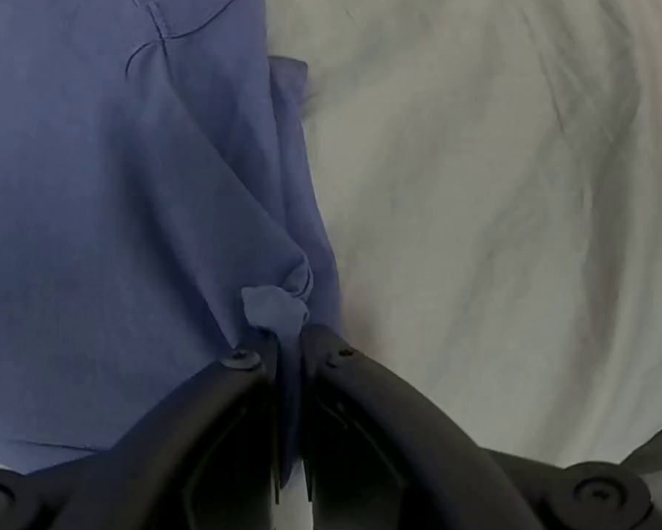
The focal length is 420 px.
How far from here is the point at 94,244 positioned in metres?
0.127

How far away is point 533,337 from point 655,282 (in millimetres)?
54

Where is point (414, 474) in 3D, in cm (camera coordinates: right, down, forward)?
(1.3, 3.4, 6.3)

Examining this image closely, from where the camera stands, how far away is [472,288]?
0.126 meters

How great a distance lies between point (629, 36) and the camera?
0.144 m

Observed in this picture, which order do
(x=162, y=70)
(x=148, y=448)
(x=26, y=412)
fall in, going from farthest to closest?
(x=162, y=70), (x=26, y=412), (x=148, y=448)

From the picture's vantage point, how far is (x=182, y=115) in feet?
0.442

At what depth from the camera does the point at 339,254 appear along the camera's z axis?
0.130 m

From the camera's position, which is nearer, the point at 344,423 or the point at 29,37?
the point at 344,423

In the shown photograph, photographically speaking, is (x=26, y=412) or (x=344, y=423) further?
(x=26, y=412)

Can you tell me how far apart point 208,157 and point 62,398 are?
0.097 meters

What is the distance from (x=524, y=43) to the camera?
0.144 m

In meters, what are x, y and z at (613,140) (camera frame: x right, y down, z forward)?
(0.110, -0.040, 0.134)

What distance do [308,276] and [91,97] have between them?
0.110 m

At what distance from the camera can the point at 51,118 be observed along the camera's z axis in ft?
0.439

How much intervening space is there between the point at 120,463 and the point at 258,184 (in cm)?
9.5

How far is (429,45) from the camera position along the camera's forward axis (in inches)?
5.69

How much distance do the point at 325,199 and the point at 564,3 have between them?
14.8 cm

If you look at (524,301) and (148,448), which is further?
(524,301)

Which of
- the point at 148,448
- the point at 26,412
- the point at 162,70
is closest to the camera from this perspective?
the point at 148,448

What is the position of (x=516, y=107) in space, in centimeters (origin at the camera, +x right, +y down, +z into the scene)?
(7.0, -5.4, 13.8)

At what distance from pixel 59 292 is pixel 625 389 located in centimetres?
19.1

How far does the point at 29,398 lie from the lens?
11.8cm
